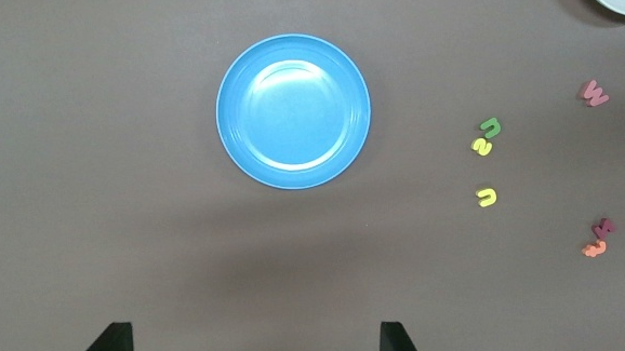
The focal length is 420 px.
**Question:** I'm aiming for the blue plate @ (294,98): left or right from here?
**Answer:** Right

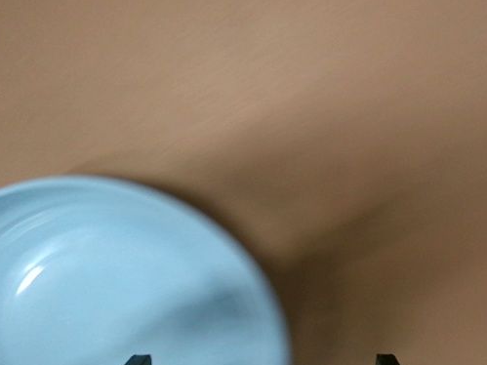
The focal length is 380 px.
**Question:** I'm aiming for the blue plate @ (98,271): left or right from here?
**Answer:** Left

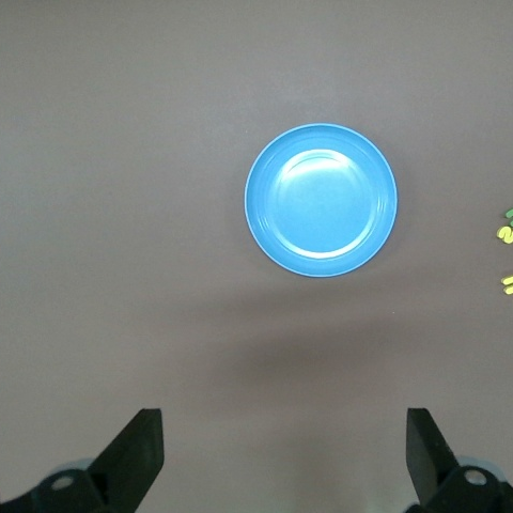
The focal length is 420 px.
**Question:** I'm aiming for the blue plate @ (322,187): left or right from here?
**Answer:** Right

